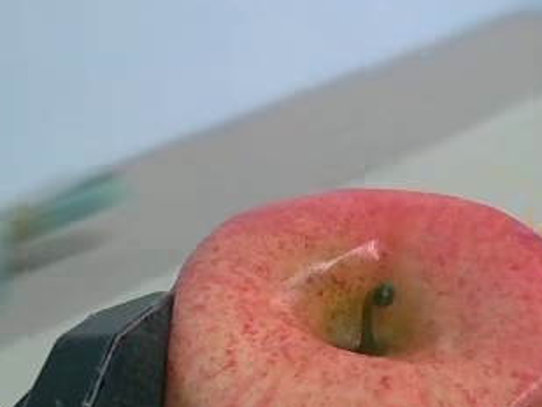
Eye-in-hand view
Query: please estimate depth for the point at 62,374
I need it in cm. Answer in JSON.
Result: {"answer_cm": 7.1}
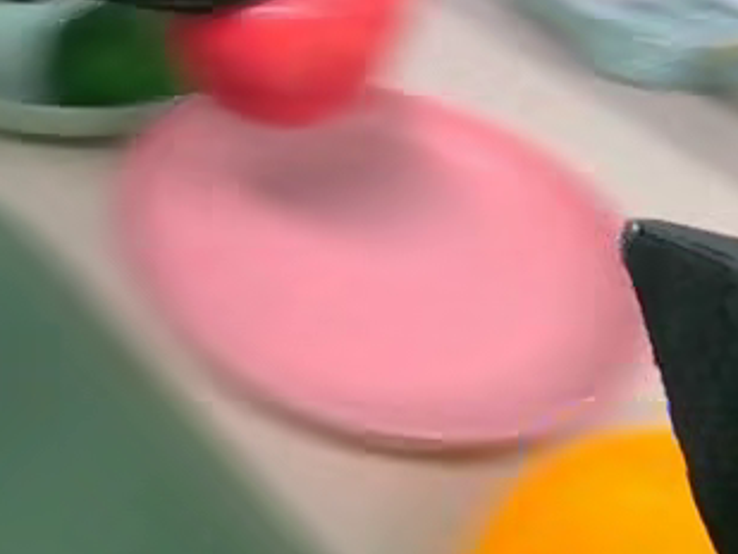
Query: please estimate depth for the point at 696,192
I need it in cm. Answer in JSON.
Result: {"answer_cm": 47.6}
